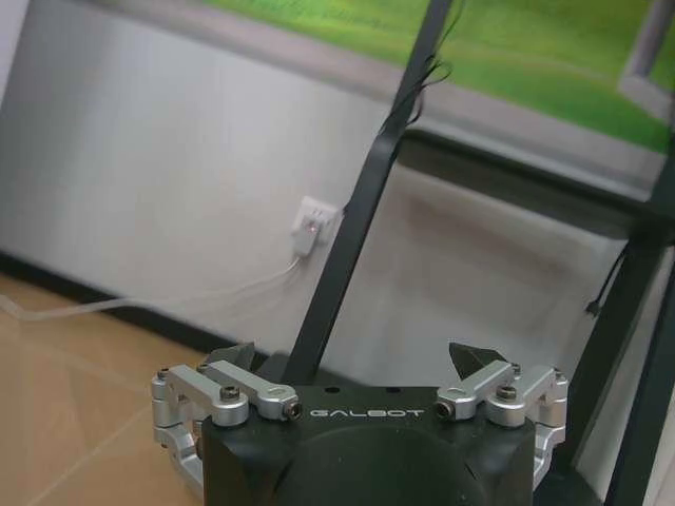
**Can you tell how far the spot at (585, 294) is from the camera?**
91.4 cm

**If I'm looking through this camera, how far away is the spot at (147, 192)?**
99.0 cm

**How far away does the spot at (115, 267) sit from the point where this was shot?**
101.0 cm

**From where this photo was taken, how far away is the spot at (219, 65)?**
95.1 cm

